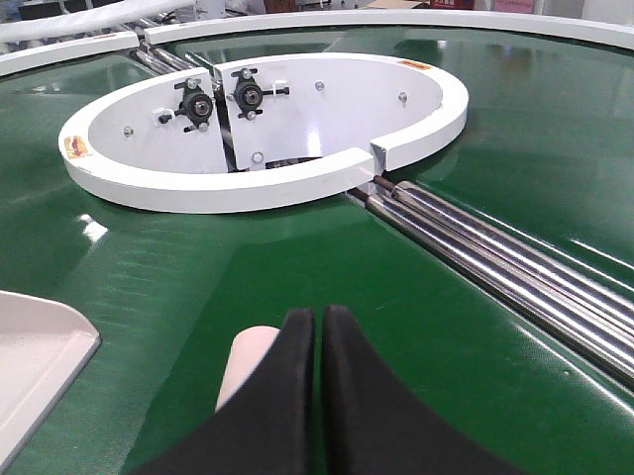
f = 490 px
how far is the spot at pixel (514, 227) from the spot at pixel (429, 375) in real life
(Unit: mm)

roughly 236 mm

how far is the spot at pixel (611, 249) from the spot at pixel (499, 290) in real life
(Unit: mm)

roughly 134 mm

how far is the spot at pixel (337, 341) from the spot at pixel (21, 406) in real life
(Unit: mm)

roughly 356 mm

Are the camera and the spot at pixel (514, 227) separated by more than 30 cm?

Yes

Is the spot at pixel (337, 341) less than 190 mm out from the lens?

Yes

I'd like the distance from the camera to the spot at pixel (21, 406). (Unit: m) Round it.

I'd say 0.36 m.

